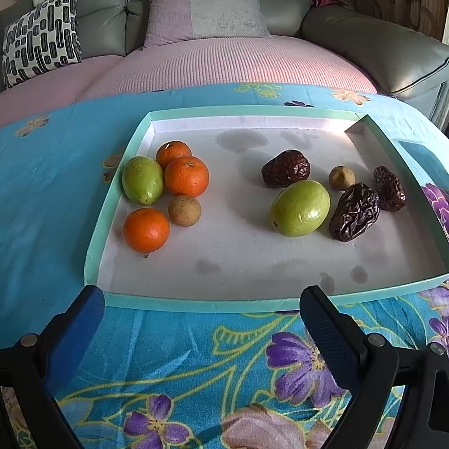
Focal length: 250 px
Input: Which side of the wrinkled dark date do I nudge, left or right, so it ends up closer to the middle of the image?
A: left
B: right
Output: B
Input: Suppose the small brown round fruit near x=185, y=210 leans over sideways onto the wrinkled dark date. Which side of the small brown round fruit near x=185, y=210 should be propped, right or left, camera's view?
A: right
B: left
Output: A
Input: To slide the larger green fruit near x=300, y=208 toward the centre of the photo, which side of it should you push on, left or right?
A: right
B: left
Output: A
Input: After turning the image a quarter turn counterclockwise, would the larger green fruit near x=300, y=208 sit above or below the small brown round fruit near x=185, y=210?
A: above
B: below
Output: A
